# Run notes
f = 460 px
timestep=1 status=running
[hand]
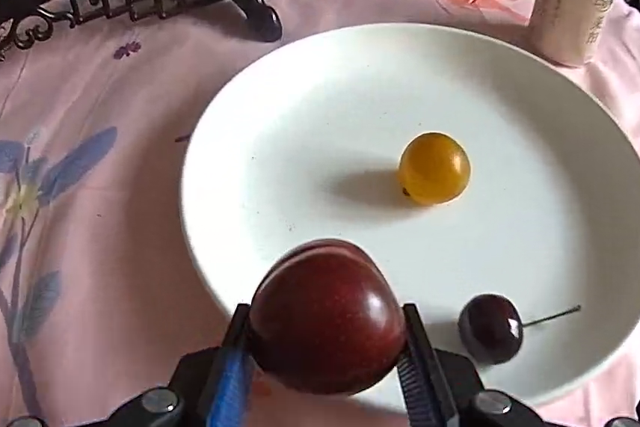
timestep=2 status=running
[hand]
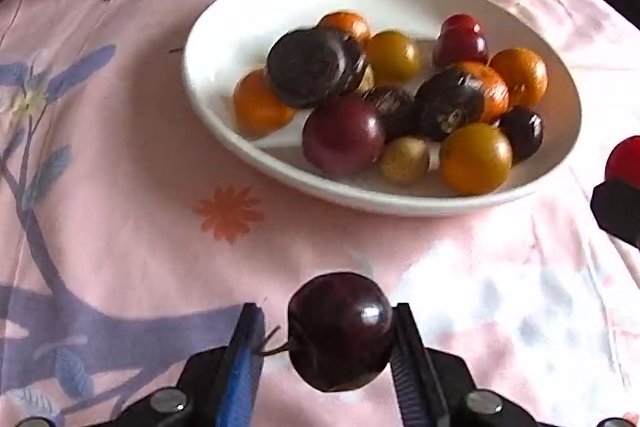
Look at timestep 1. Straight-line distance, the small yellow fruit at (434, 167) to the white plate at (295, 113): 9.9 centimetres.
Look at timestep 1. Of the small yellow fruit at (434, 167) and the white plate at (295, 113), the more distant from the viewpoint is the white plate.
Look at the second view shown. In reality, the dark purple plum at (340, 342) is 2.5 centimetres wide.
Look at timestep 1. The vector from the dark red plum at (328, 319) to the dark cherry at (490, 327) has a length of 10.5 centimetres.
